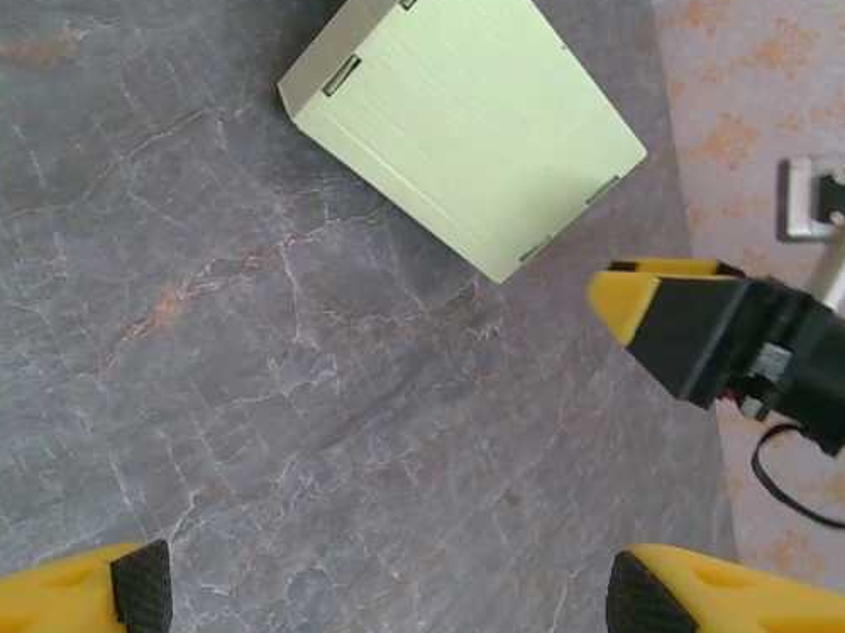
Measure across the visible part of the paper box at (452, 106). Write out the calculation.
Real span ~ 10.0 cm
Edges: (368, 181), (547, 24)
Apparent span = sqrt((547 - 368)**2 + (181 - 24)**2) = 238 px
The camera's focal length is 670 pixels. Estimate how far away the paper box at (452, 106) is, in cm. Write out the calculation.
Distance from the camera = focal length * real span / apparent span = 670 * 10.0 / 238 = 28.2 cm
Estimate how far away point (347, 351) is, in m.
0.318
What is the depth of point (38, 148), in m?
0.228
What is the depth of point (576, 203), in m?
0.342
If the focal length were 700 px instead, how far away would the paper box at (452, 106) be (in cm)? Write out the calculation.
Distance from the camera = focal length * real span / apparent span = 700 * 10.0 / 238 = 29.4 cm
